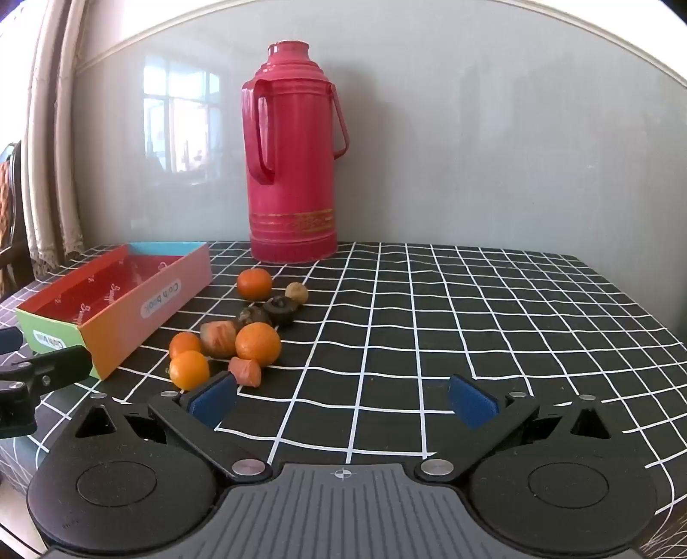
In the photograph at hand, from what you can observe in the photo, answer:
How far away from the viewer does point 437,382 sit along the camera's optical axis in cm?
24.5

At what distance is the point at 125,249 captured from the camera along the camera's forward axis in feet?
1.41

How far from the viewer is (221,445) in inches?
2.47

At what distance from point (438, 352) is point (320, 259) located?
0.924 ft

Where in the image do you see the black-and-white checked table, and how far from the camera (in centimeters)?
[472,323], 32.6 centimeters

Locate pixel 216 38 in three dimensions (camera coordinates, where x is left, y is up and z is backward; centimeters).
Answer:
(26.4, 54.5, -47.9)

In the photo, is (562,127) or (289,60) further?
(562,127)

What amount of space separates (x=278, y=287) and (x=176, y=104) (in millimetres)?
514

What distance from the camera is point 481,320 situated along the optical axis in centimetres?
33.0

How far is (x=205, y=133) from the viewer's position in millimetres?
571

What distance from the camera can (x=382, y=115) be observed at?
51.9 cm

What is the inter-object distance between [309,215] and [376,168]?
17.9 centimetres

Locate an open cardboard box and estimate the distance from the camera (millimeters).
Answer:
(129, 320), 268 millimeters

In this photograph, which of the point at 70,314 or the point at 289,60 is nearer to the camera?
the point at 70,314

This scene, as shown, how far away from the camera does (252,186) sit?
0.47m

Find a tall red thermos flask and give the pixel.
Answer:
(292, 151)

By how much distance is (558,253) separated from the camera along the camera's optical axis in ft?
1.84

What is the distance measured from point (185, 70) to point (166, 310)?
559 millimetres

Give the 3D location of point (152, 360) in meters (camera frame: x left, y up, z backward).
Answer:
(0.180, -0.061, -0.267)

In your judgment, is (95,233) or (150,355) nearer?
(150,355)
